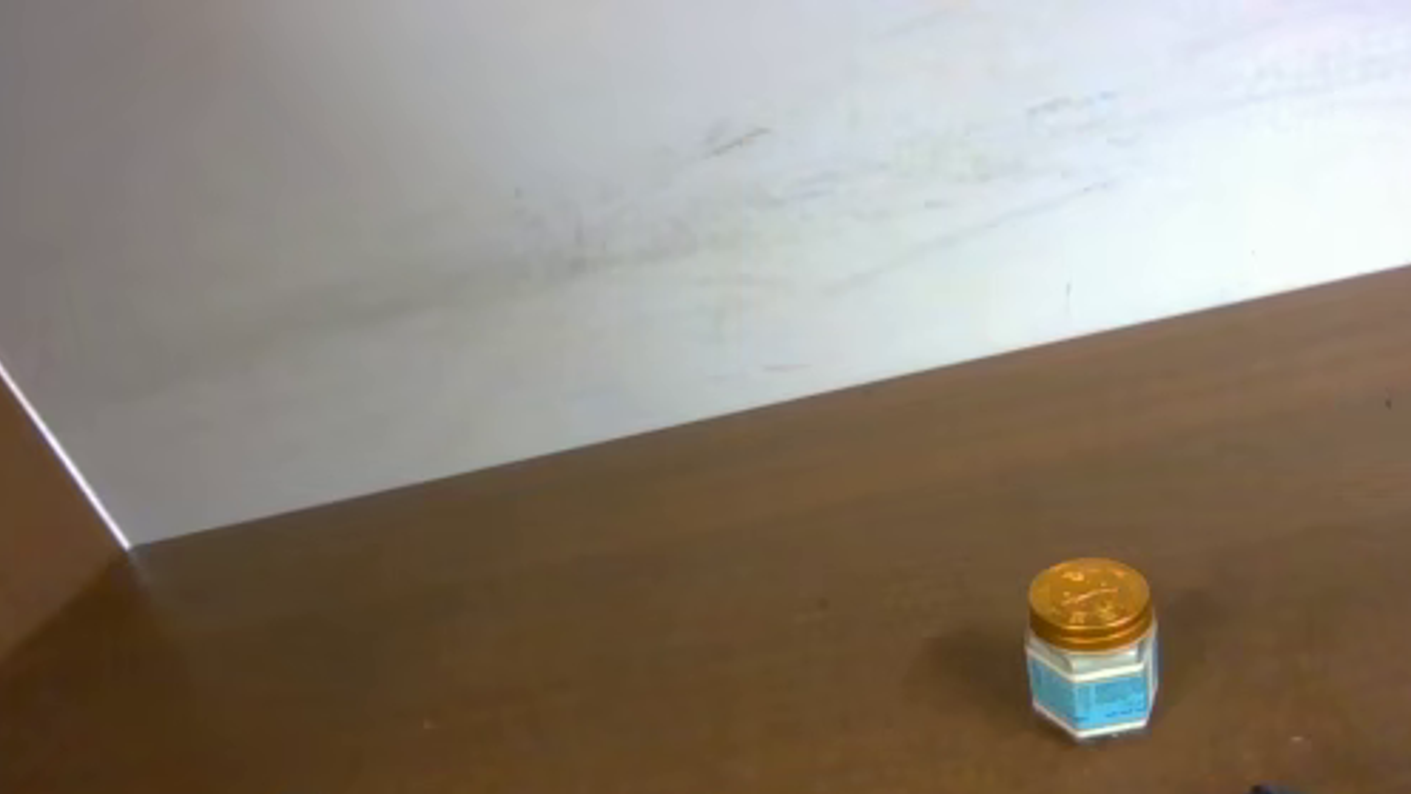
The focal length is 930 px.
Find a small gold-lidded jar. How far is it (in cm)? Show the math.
Location: (1093, 653)
Edges: (1086, 558), (1096, 734)
Size in the image = sqrt((1096 - 1086)**2 + (734 - 558)**2) = 176 px
True size ~ 6.0 cm
Depth = focal length * true size / size in the image = 930 * 6.0 / 176 = 31.7 cm
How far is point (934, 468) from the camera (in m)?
0.508
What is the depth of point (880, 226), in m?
0.576
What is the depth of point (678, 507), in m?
0.537
